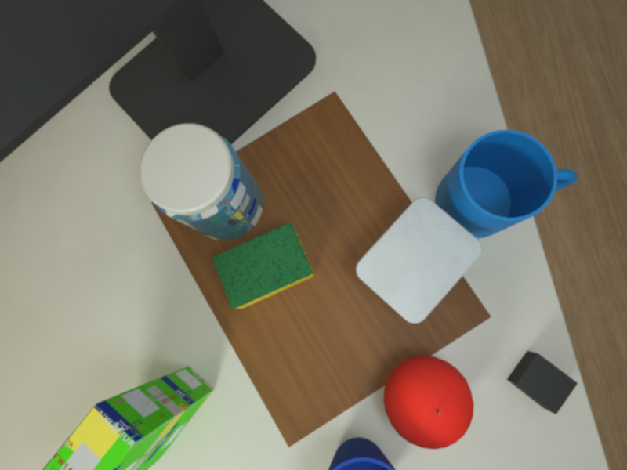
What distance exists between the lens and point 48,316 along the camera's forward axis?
479 millimetres

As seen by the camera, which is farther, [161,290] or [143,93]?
[143,93]

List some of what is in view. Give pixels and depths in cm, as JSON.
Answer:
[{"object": "mug", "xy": [500, 182], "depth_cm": 46.9}, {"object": "sponge", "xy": [262, 266], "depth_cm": 43.3}, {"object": "block", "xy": [541, 381], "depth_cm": 41.2}, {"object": "box", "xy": [134, 424], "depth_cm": 29.3}]

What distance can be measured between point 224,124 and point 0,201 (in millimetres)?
289

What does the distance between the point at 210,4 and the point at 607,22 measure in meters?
1.286

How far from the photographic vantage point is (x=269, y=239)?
43.7 centimetres

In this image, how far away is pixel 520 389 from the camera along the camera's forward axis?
1.407ft

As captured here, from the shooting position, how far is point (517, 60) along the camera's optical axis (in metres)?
1.241

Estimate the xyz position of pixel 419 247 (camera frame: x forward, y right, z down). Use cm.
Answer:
(39.9, 10.2, 1.2)

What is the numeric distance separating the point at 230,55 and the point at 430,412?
17.70 inches

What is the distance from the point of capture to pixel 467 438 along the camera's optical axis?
431 millimetres

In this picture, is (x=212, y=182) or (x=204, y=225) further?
(x=204, y=225)

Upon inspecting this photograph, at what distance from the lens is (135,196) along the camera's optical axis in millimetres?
496

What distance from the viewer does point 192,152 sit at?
35.2cm

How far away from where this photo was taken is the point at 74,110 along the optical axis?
0.520 meters

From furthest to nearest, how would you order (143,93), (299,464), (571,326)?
1. (571,326)
2. (143,93)
3. (299,464)

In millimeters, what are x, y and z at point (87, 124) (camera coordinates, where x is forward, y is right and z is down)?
(516, -279, -136)

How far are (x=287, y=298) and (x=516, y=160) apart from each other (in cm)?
27.9
